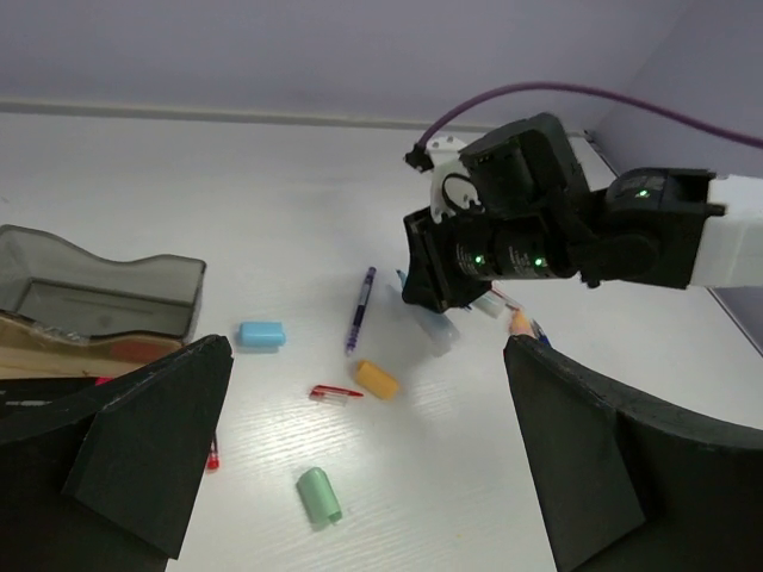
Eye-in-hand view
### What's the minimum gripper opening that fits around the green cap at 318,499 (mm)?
26 millimetres

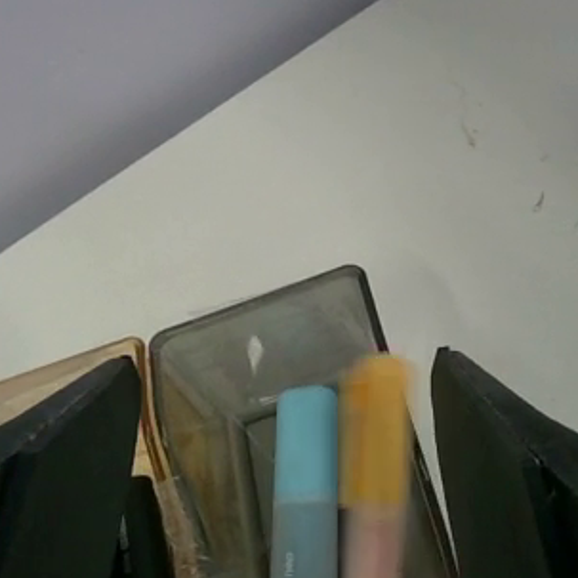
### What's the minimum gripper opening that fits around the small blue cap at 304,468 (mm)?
21 millimetres

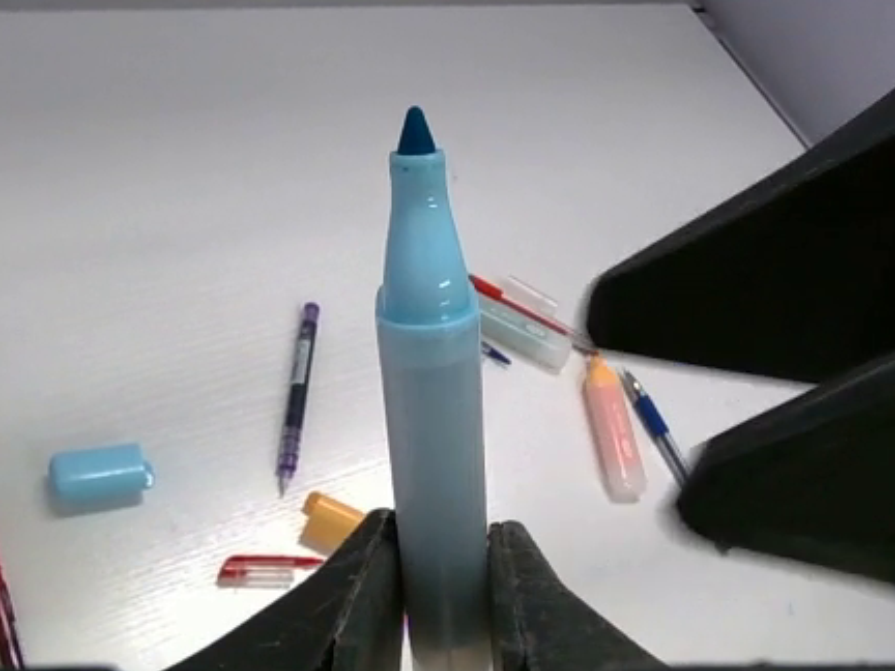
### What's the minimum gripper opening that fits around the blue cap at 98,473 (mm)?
25 millimetres

